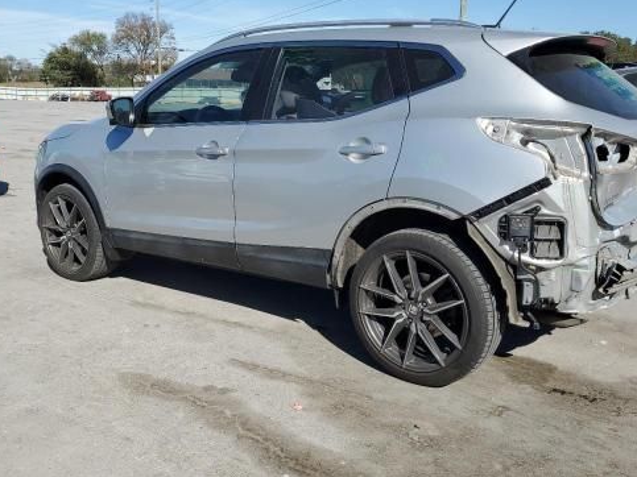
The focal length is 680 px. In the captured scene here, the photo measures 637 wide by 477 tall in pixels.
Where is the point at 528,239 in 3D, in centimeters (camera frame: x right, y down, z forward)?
(101, 0, 329)

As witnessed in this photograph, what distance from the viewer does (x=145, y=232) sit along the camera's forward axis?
5.05 m

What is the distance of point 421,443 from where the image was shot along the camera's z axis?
321cm

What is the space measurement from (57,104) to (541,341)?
2134 inches

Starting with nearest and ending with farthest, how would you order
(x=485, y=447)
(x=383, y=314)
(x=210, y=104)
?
(x=485, y=447)
(x=383, y=314)
(x=210, y=104)

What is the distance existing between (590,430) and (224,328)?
2419mm

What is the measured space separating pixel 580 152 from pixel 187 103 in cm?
278

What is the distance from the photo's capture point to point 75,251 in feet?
18.8

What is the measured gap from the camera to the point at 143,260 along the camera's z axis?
6.54 m

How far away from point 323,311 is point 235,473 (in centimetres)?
219

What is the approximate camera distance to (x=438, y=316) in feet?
12.1

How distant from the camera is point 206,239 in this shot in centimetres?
464

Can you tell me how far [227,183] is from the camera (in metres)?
4.44

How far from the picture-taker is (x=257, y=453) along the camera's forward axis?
3139 mm

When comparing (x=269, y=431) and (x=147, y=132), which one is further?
(x=147, y=132)

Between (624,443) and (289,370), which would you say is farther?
(289,370)

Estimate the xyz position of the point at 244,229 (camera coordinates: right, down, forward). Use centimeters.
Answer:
(-48, -6, 441)

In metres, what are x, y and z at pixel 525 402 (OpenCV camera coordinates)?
(1.10, 0.87, 3.62)

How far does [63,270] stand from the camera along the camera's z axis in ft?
19.1

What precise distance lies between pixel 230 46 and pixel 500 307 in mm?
2506

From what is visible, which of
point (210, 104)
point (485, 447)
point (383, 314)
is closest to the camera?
point (485, 447)

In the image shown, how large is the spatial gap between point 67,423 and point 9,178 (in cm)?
944

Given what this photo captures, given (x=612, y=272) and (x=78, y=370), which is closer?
(x=612, y=272)
